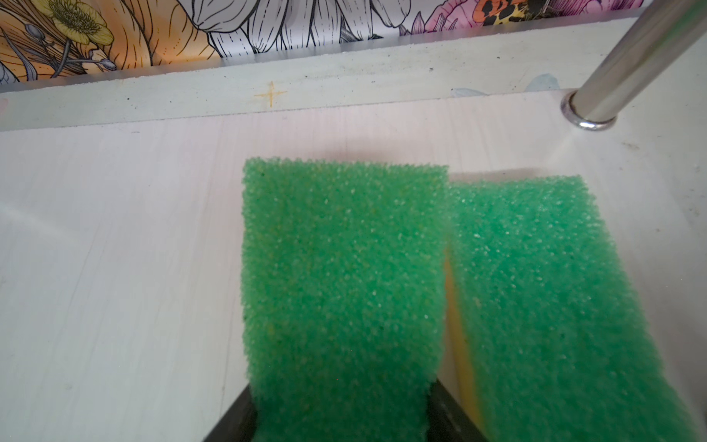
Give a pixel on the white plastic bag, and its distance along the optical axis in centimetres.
This image doesn't seem to have a white plastic bag in it.
Compute the depth of the chrome leg in camera coordinates. I need it in centimetres.
14.1 centimeters.
i need the depth for the surface at x=586, y=359
I need it in centimetres.
9.5 centimeters.
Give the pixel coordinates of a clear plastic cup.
There isn't a clear plastic cup in this view.
If you stretched a string from the surface at x=94, y=119 straight to the surface at x=409, y=400, how long would it be (centimetres)?
39.1 centimeters.
